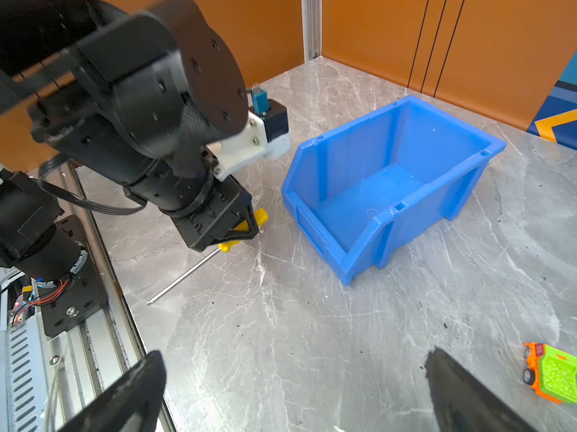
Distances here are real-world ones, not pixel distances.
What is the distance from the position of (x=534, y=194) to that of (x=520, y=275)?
0.157 meters

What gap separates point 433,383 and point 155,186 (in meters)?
0.215

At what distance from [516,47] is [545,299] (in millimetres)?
439

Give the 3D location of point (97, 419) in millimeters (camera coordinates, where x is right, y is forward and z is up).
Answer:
(-47, 67, -47)

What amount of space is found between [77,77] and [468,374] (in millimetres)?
213

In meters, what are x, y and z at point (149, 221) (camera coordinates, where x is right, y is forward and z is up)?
(-0.231, 0.448, -0.007)

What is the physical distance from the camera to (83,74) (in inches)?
5.61

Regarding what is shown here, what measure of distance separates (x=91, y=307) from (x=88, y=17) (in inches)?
12.58

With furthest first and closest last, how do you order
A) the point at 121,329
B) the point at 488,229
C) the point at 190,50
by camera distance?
1. the point at 488,229
2. the point at 121,329
3. the point at 190,50

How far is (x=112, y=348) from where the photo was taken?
0.325 m

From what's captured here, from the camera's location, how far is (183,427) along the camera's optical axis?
267 millimetres

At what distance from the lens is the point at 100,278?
1.276ft

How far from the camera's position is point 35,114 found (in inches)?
6.76

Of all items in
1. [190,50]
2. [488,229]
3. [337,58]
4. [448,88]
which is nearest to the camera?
[190,50]

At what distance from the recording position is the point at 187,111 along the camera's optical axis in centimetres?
14.2

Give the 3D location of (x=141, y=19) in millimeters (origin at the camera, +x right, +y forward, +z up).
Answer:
(-68, 123, 85)

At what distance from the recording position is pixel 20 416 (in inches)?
11.39

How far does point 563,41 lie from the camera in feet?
1.382

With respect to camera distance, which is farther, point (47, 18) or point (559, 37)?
point (559, 37)

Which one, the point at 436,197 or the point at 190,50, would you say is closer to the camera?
the point at 190,50

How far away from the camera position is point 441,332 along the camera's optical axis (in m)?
0.293

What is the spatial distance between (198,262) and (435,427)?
0.327 metres

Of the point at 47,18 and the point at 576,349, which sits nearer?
the point at 47,18
